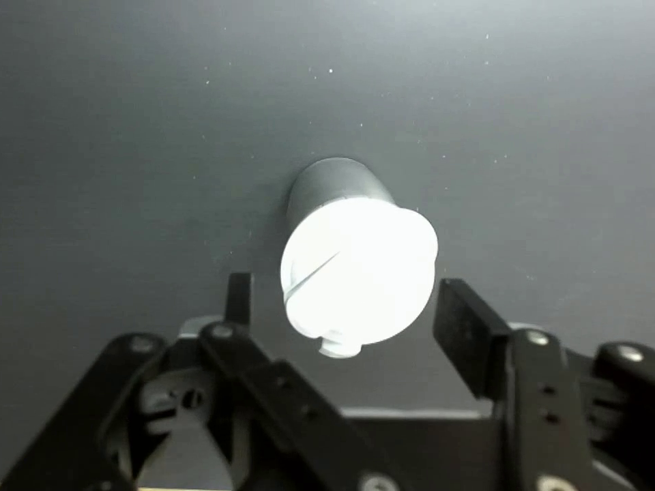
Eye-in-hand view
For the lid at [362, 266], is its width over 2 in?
Yes.
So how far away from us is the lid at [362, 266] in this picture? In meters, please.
~0.286 m.
